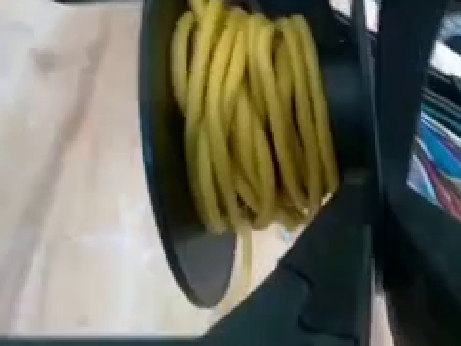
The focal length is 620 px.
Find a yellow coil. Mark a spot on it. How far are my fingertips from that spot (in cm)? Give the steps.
Where the fingertips would meet: at (371, 210), depth ≈ 10.9 cm
Yellow coil: at (247, 73), depth ≈ 12.9 cm
Forward = object depth − fingertip depth = 12.9 − 10.9 = 2.0 cm
Right of the fingertips ≈ -2.4 cm
Down from the fingertips ≈ -2.5 cm
Distance = √(forward² + right² + down²) = √(2.0² + (-2.4)² + (-2.5)²) = 4.0 cm
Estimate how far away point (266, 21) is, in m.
0.13
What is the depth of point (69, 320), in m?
0.27
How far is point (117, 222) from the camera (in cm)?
32.3
